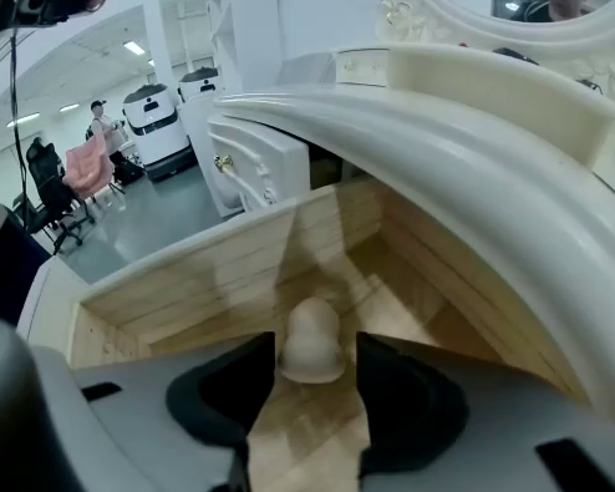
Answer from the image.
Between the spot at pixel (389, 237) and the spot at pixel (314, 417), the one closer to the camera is the spot at pixel (314, 417).
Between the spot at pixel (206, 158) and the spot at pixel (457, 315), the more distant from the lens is the spot at pixel (206, 158).
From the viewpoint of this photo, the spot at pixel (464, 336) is 5 inches away.
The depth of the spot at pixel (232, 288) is 5 inches.
